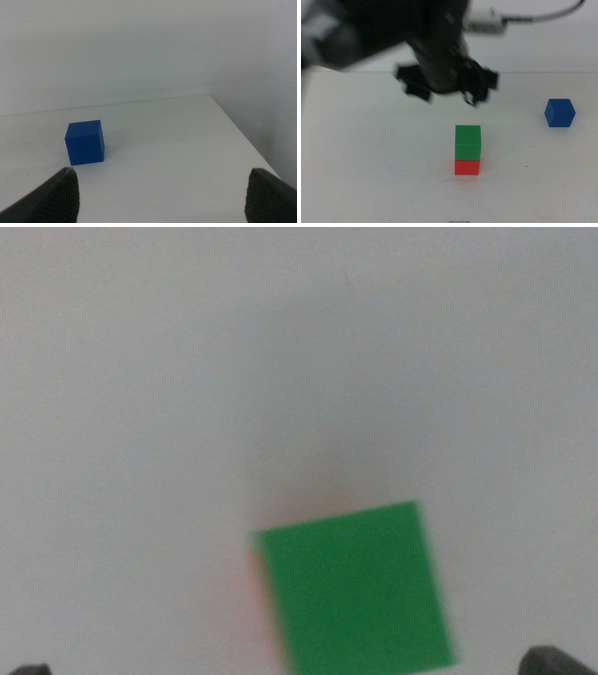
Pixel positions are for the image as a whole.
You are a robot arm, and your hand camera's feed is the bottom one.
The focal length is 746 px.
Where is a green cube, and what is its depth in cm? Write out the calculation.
Location: (354, 596)
Edges: (271, 616), (437, 580)
Apparent size = sqrt((437 - 271)^2 + (616 - 580)^2) = 170 px
Real size ≈ 4.6 cm
Depth = focal length * real size / apparent size = 746 * 4.6 / 170 = 20.2 cm
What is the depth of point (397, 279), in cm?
33.0
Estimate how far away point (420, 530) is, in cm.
20.1
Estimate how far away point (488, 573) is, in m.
0.317
